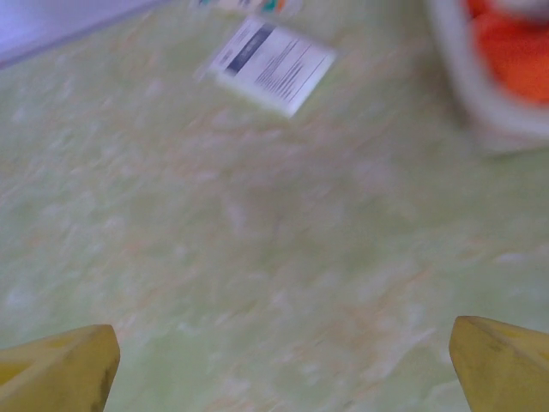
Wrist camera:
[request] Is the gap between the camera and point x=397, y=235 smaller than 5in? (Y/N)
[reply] N.
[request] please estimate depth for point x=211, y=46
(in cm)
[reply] 35.0cm.
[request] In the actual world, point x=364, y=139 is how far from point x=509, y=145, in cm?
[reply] 10.0cm.
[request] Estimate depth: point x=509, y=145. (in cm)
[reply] 22.7cm.
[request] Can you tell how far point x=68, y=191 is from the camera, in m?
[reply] 0.337m.
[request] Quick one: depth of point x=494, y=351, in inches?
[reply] 3.0in.
